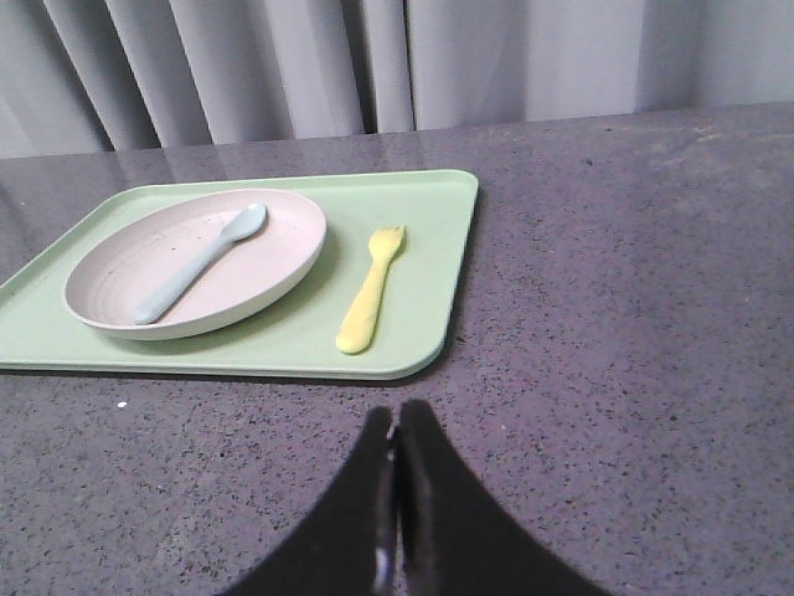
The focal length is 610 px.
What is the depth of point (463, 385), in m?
0.345
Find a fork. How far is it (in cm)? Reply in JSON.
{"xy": [356, 329], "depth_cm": 38.8}
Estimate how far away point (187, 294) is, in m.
0.454
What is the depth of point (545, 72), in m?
0.640
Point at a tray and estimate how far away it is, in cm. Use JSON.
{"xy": [285, 340], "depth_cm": 39.9}
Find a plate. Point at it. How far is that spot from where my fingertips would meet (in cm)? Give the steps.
Where the fingertips would meet: pixel (409, 451), depth ~ 11.7 cm
Plate: pixel (133, 261), depth ~ 50.5 cm
Forward = object depth - fingertip depth = 50.5 - 11.7 = 38.8 cm
Right of the fingertips ~ -21.7 cm
Down from the fingertips ~ -5.0 cm
Total distance = sqrt(forward**2 + right**2 + down**2) = sqrt(38.8**2 + (-21.7)**2 + (-5.0)**2) = 44.7 cm
